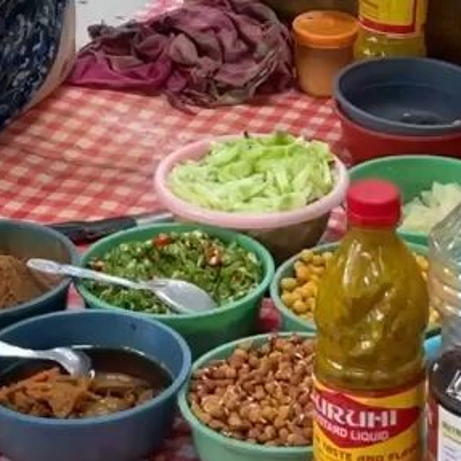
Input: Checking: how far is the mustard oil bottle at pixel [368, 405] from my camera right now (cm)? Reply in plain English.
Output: From the viewpoint of this photo, the mustard oil bottle at pixel [368, 405] is 135.7 cm away.
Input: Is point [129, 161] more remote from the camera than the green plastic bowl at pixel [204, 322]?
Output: Yep.
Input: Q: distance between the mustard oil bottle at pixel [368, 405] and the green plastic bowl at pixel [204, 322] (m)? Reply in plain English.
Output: The mustard oil bottle at pixel [368, 405] and the green plastic bowl at pixel [204, 322] sit about 0.336 m from each other.
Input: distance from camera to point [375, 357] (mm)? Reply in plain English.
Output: The camera is separated from point [375, 357] by 1353 mm.
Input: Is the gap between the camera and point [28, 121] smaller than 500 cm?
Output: Yep.
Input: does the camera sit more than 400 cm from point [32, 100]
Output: Nope.
